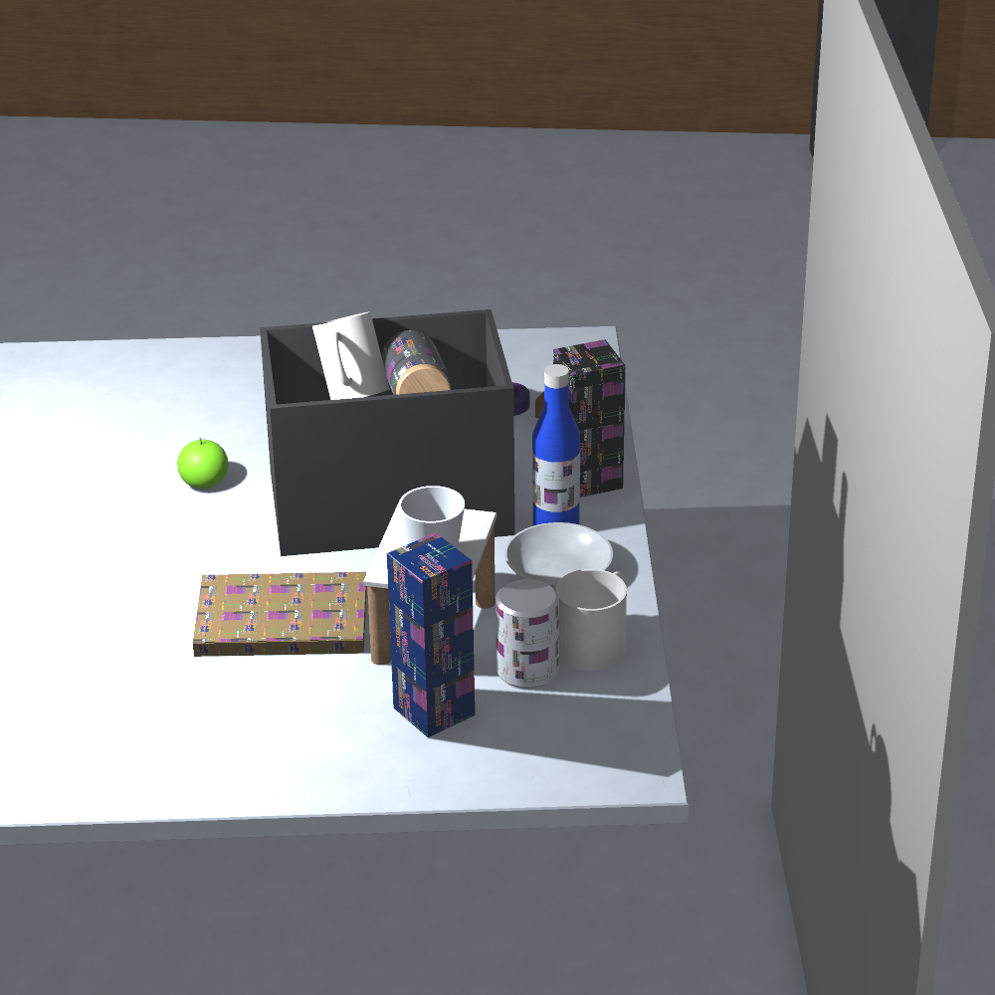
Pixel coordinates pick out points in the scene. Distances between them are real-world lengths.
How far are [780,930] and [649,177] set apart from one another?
104.09 inches

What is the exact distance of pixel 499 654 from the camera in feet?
9.546

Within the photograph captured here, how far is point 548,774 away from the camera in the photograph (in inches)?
109.74

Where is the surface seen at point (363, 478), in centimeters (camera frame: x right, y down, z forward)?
(-16.7, -2.4, 310.0)

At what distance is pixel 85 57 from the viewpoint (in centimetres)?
633.7

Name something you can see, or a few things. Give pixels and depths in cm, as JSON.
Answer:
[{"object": "box", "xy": [431, 634], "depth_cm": 276.7}, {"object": "can", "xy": [527, 633], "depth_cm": 286.8}]

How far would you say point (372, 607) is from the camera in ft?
9.556

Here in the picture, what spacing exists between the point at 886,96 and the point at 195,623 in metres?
1.035

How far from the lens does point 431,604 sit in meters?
2.745

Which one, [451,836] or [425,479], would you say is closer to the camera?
[425,479]

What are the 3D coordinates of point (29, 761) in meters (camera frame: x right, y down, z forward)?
(-0.531, 0.299, 2.817)

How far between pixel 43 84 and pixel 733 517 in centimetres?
248.4

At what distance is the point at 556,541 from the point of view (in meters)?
3.150

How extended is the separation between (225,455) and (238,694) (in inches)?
17.90

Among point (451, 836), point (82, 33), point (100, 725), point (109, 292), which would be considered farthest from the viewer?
point (82, 33)

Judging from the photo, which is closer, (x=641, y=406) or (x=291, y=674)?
(x=291, y=674)

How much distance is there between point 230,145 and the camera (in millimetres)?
6285

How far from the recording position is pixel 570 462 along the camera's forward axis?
3117 millimetres
